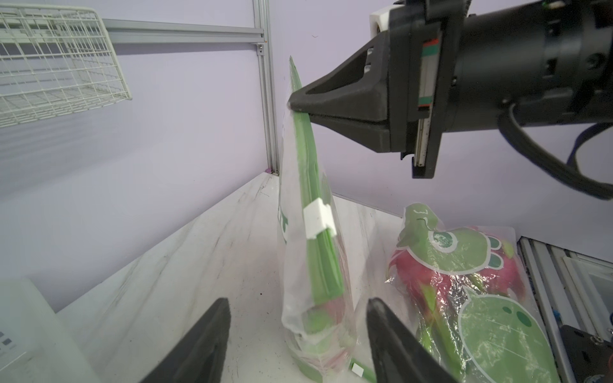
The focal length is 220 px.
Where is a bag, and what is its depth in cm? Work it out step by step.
Location: (456, 270)
Edges: (420, 313), (527, 279)
Apparent span = √((527 - 420)² + (313 - 279)²) = 112 px
True span ≈ 16.9 cm
Depth = focal length · true span / apparent span = 220 · 16.9 / 112 = 33.2 cm
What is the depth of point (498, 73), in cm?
9.8
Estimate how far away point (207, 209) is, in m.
0.622
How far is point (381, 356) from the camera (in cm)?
8.3
